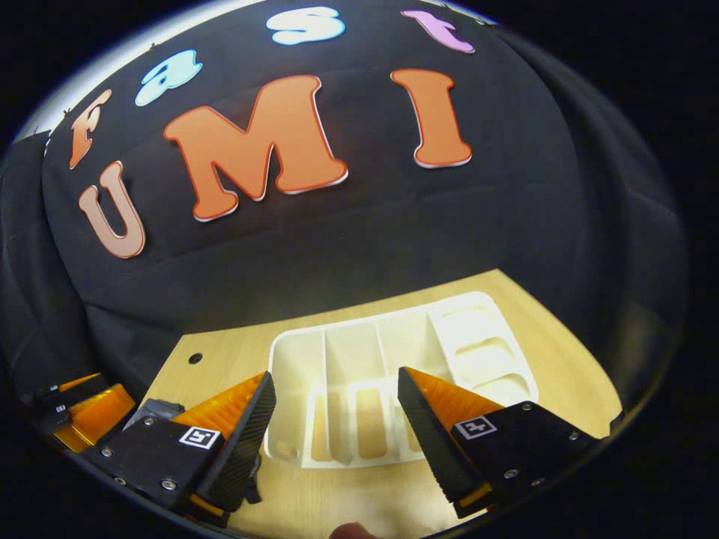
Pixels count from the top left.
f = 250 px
What's the distance from my viewpoint to the spot at (264, 415)? Use cm.
10.4 centimeters

Need depth of the white tray located at (473, 337) from the camera. Use cm.
29.9 centimeters

From where this photo was taken, how far away is the spot at (210, 265)? Use cm.
54.9 centimeters

Estimate, in the real 3D scene, the distance from the spot at (373, 144) to the white tray located at (473, 337). Use cm.
44.7 centimeters

Quick one: depth of the spot at (373, 144)? Use cm.
44.6 centimeters

please estimate depth for the spot at (269, 340)
Use cm.
60.6 centimeters

If I'm looking through this camera, how far away is the spot at (413, 269)? Use cm.
65.4 centimeters

Please report the distance between the lens and the spot at (393, 140). Use cm.
44.6 centimeters

